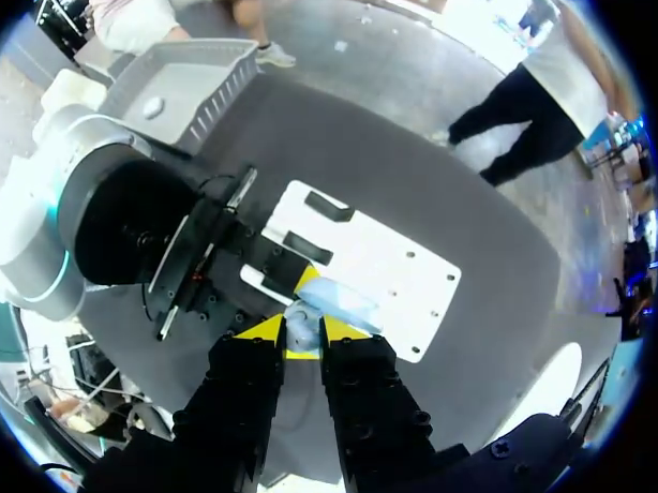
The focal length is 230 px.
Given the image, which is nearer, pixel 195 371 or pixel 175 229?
pixel 175 229

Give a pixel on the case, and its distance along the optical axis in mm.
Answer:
(335,299), 104 mm

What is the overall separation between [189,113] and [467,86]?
190.4 cm

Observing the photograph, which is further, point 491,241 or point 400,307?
point 491,241

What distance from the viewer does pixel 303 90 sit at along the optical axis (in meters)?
0.330

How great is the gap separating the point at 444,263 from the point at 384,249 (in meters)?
0.100

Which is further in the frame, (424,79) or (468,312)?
(424,79)

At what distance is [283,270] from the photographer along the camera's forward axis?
4.91 inches

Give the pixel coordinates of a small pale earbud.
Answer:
(301, 327)

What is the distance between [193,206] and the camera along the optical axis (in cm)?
11.2

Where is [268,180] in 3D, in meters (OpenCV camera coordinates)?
(-0.087, -0.095, 0.310)

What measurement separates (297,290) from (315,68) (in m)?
1.557

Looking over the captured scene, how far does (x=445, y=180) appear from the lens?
330 mm

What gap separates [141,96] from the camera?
1.011 ft

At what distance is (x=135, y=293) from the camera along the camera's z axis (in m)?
0.279

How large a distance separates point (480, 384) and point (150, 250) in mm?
513

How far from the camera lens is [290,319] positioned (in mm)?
109

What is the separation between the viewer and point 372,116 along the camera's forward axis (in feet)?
1.091

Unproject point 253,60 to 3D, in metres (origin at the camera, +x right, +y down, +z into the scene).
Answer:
(-0.126, -0.327, 0.282)
